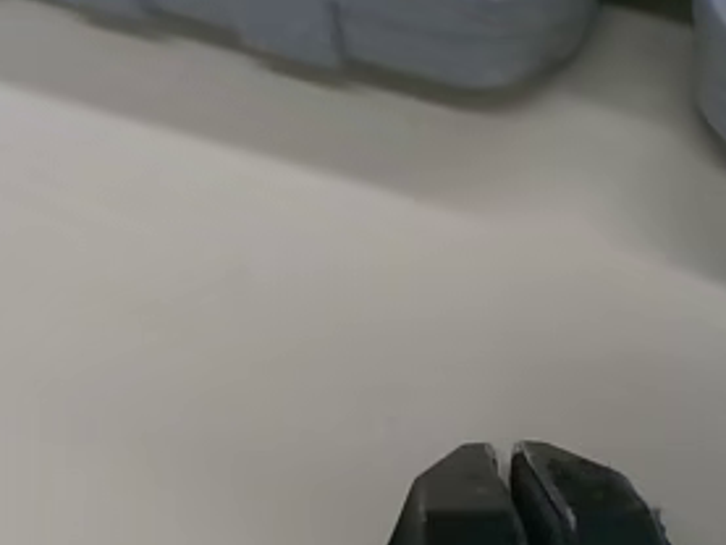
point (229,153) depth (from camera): 0.121m
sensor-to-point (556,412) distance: 0.102m
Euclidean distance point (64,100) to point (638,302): 0.071m
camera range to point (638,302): 0.107m
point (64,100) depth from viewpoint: 0.127m
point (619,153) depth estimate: 0.116m
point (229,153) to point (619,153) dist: 0.044m
